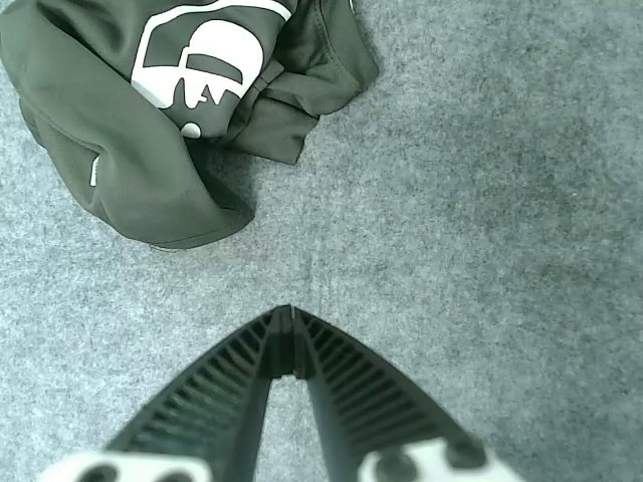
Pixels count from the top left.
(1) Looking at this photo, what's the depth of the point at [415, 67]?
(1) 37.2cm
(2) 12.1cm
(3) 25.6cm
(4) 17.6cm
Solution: (3) 25.6cm
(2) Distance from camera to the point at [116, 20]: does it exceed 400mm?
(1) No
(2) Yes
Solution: (1) No
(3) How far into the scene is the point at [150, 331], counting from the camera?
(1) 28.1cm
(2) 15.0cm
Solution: (1) 28.1cm
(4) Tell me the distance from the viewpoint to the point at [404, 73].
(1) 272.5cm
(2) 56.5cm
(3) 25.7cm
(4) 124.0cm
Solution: (3) 25.7cm
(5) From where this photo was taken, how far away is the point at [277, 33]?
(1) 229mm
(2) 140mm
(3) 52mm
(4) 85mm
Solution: (1) 229mm
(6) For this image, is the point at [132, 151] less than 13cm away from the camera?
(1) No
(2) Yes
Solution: (1) No
